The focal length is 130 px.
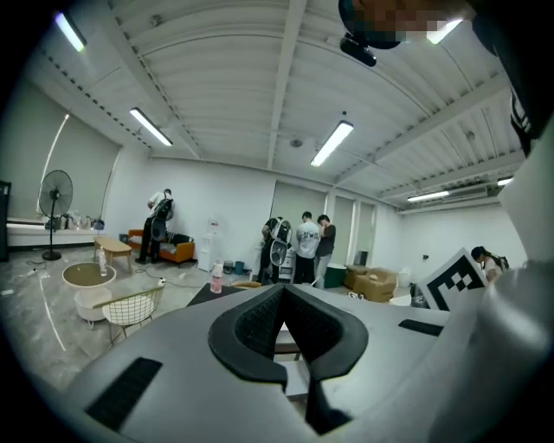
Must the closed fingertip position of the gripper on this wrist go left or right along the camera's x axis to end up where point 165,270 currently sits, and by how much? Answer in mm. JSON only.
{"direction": "left", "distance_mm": 2132}

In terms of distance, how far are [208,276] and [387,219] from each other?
534.9cm

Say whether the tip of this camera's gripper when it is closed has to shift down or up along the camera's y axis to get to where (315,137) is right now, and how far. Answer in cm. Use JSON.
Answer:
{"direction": "up", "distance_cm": 145.9}

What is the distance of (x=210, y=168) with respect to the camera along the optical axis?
3015mm

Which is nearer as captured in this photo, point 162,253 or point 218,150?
point 162,253

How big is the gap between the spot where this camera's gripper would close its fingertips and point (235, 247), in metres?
3.12

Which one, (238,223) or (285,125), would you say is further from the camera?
(238,223)

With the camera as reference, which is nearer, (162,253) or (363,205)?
(162,253)

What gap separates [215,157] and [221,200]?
109.3 centimetres

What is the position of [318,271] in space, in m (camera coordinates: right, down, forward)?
(0.782, 1.000, 2.431)

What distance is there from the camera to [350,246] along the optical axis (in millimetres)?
3496

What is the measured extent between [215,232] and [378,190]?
4.56 metres

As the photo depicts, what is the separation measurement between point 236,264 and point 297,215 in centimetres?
191.7

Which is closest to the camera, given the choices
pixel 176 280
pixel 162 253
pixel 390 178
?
pixel 176 280

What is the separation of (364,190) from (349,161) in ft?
4.77

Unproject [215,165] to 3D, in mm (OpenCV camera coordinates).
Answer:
(-1659, -1427, 3034)

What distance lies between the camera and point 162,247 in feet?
7.12

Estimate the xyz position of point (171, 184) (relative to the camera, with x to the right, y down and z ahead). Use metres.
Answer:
(-2.837, -0.955, 2.818)

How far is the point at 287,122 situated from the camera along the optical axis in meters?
1.71

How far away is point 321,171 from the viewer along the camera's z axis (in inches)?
121.38

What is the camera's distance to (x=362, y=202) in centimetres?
368.0

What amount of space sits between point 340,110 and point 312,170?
6.136ft

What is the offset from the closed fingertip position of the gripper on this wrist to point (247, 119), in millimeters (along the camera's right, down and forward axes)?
(-519, -1659, 1631)

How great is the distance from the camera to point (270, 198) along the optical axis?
10.571 ft

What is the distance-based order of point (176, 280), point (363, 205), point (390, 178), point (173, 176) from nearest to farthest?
point (176, 280)
point (390, 178)
point (173, 176)
point (363, 205)

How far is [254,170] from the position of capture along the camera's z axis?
10.435ft

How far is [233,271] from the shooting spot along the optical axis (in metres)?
2.84
